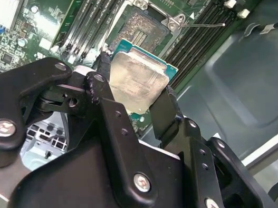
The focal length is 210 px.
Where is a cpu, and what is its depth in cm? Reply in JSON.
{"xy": [137, 81], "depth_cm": 14.5}
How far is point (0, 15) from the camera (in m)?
0.23
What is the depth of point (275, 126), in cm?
14.7
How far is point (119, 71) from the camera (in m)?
0.14
